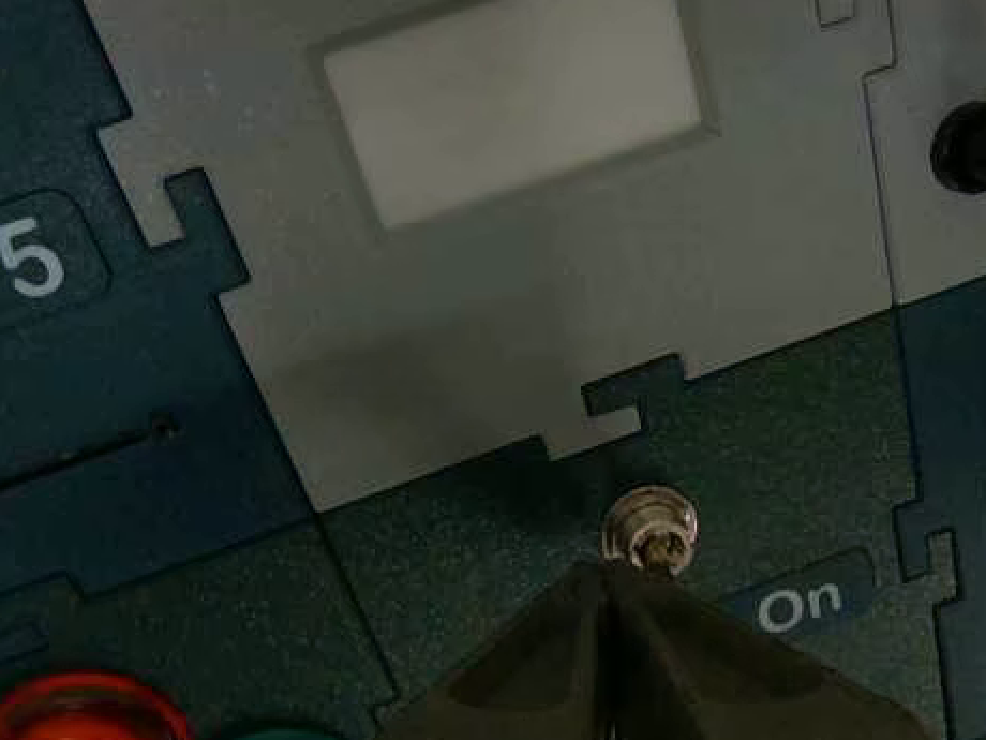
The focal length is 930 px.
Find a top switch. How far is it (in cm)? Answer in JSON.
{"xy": [650, 526], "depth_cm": 15.3}
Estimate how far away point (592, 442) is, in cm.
15.1
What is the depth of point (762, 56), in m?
0.13
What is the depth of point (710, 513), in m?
0.16
